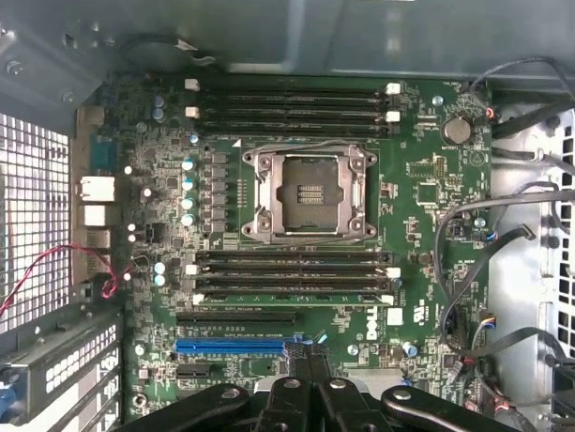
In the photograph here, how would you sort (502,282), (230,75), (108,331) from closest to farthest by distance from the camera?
(108,331), (230,75), (502,282)

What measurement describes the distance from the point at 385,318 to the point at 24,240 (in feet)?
0.81

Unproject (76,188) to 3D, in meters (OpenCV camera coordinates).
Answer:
(-0.144, -0.019, 0.251)

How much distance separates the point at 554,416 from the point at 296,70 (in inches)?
13.20

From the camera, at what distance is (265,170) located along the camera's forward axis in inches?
11.00

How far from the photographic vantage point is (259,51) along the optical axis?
0.822ft

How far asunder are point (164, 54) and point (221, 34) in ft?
0.16

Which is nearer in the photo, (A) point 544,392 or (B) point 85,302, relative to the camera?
(B) point 85,302

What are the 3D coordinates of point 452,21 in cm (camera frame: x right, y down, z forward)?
(9.2, -10.8, 20.3)

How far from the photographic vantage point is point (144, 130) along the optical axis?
0.28 meters

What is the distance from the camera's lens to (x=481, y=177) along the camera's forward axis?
289mm

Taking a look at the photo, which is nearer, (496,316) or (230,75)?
(230,75)

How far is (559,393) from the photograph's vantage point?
27.2 cm

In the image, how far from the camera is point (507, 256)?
1.003ft

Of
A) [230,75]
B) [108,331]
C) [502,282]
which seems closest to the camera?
[108,331]

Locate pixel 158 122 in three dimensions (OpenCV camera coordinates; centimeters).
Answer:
(-9.8, -7.1, 28.3)

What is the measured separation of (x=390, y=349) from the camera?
28.9 cm

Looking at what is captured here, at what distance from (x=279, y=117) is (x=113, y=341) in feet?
0.67

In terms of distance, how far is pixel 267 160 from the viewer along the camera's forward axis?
0.28 meters

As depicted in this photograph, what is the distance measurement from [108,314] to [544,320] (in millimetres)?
346

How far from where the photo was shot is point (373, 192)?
28.7cm

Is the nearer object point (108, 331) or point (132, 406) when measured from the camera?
point (108, 331)

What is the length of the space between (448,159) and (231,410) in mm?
260
